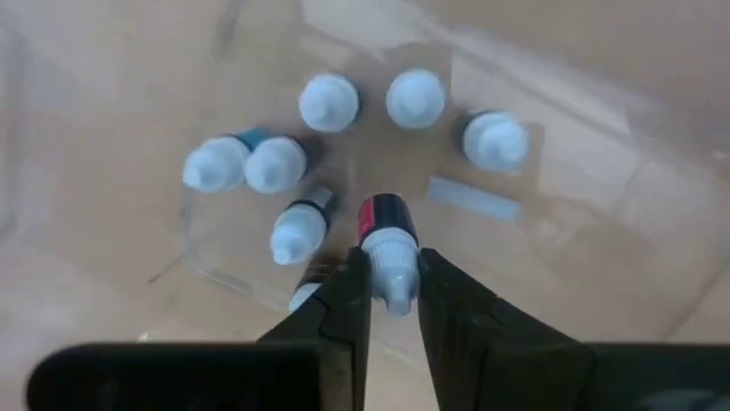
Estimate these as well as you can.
Range to the red bottle located at (386, 233)?
A: 20.8 cm
B: 10.7 cm
Answer: B
I'm wondering how far the red bottle located at (386, 233) is from the spot at pixel (615, 290).
A: 23.9 cm
B: 12.5 cm
Answer: B
Estimate the camera's range to the spot at pixel (615, 290).
A: 8.5 cm
B: 32.0 cm
C: 16.5 cm
D: 4.4 cm
Answer: C
How far away does the spot at pixel (273, 70) sit from the point where this was shot?
A: 26.9 cm
B: 15.0 cm
C: 8.4 cm
Answer: B
